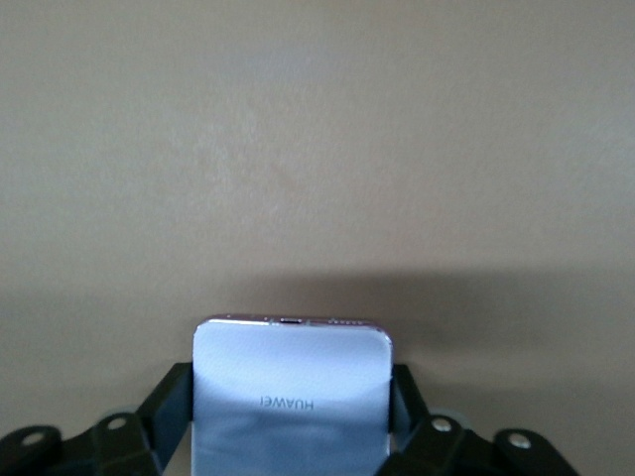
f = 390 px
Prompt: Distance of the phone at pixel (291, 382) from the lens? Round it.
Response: That's 0.14 m.

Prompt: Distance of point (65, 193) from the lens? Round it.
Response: That's 0.16 m.

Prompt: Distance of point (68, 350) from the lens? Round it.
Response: That's 0.16 m.

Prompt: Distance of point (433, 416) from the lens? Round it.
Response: That's 0.11 m.

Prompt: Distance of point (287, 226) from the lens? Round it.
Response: That's 0.16 m.

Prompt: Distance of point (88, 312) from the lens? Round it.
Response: That's 0.16 m.

